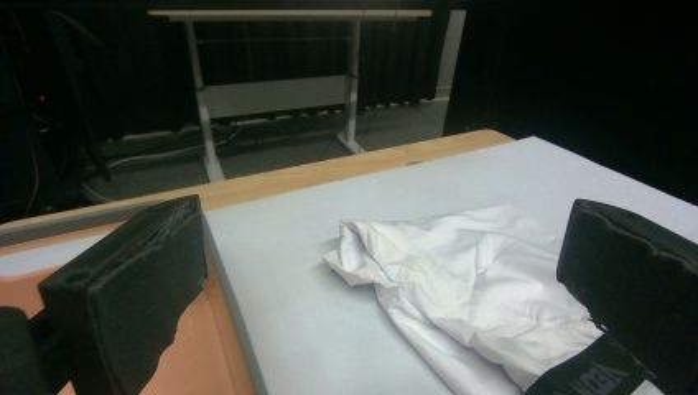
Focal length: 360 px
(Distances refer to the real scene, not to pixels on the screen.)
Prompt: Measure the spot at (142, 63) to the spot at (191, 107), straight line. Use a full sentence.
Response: The 3D distance between the spot at (142, 63) and the spot at (191, 107) comes to 0.32 meters.

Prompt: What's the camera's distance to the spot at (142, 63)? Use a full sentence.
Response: The distance from the camera to the spot at (142, 63) is 1.80 meters.

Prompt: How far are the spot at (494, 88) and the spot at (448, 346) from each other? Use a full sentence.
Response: The vector from the spot at (494, 88) to the spot at (448, 346) has a length of 1.40 meters.

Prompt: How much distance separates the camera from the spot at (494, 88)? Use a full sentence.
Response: From the lens, the spot at (494, 88) is about 1.44 meters away.

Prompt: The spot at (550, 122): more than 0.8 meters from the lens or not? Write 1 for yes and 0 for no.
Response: 1

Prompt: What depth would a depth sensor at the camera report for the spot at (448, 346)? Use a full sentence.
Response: The spot at (448, 346) appears at a camera distance of 0.27 meters.

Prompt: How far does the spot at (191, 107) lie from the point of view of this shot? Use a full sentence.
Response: Along the camera's viewing axis, the spot at (191, 107) is 2.02 meters out.

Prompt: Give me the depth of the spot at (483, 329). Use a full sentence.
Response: The spot at (483, 329) has a depth from the camera of 0.28 meters.

